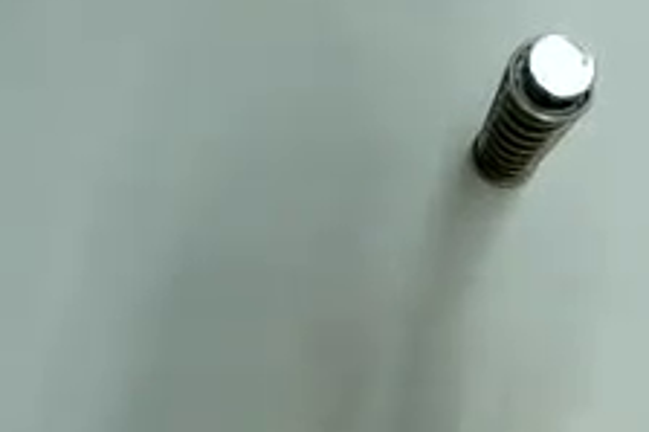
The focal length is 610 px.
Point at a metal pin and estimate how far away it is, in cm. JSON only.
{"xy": [543, 91], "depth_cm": 9.5}
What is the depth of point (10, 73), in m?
0.153
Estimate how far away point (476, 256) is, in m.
0.148
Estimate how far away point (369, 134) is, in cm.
15.3
